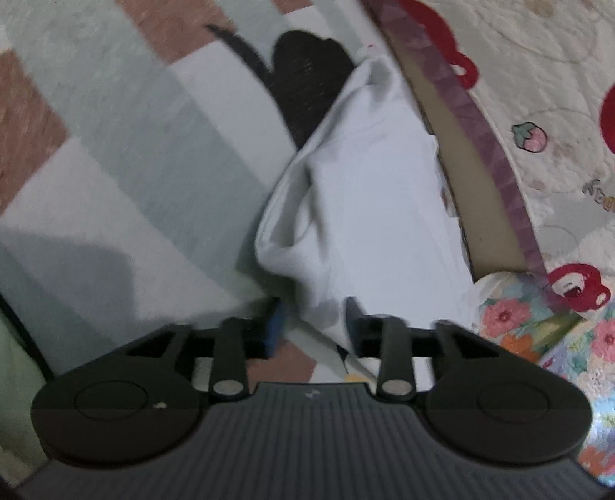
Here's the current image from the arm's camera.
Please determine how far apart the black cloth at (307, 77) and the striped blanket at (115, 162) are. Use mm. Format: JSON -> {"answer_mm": 168}
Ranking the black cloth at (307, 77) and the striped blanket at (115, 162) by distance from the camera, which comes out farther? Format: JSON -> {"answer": "black cloth"}
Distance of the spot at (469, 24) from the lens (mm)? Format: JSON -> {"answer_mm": 294}
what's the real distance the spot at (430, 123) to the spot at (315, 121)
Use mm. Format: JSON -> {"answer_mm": 357}
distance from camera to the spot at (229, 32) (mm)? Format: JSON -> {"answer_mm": 150}
